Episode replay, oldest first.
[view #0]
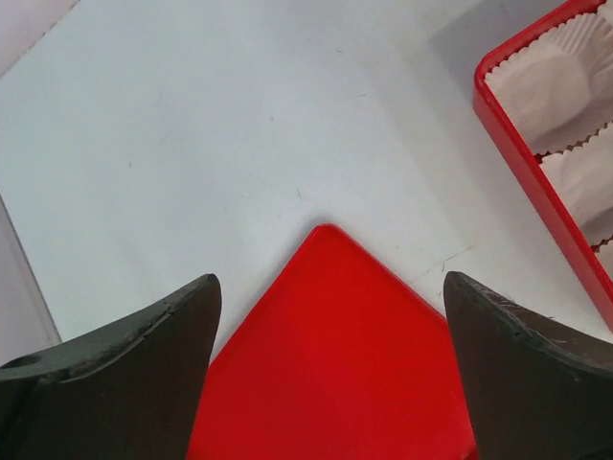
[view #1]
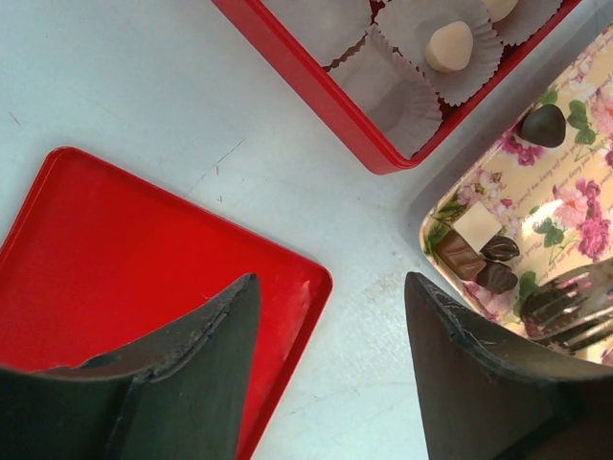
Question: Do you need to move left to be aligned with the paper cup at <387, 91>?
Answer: no

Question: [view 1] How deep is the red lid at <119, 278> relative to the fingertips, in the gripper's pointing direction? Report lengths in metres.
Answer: 0.069

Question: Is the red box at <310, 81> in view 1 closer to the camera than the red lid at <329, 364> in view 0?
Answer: yes

